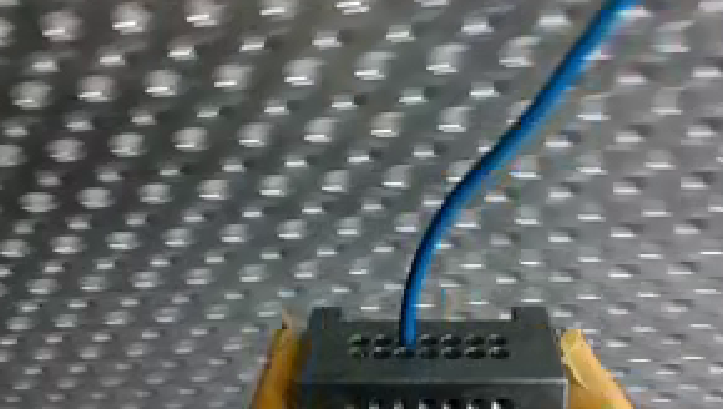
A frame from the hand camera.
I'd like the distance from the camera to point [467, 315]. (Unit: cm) approx. 27.8 cm
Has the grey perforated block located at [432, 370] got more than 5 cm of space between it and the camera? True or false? true
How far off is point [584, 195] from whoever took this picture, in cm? approx. 23.4 cm
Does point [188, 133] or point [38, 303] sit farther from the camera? point [38, 303]
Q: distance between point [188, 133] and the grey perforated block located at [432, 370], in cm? approx. 14.3 cm
